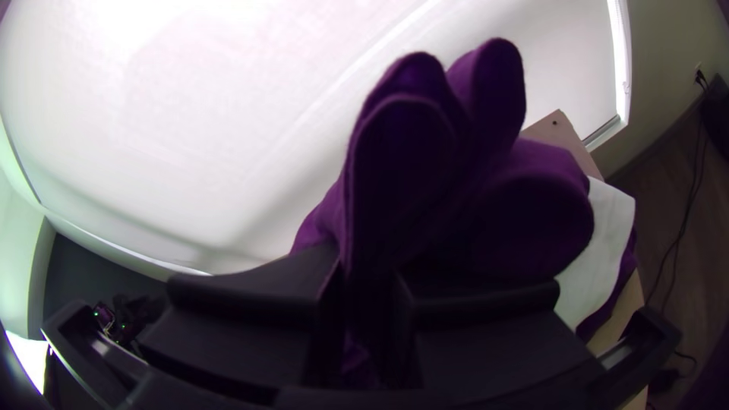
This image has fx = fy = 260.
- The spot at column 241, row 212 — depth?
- Approx. 0.668 m
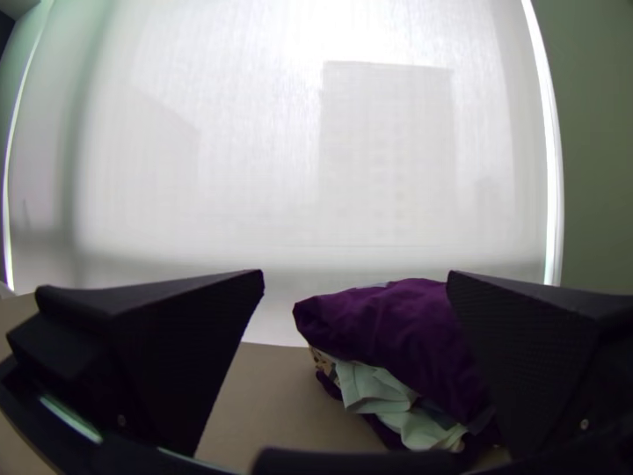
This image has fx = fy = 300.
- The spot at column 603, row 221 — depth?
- Approx. 0.475 m
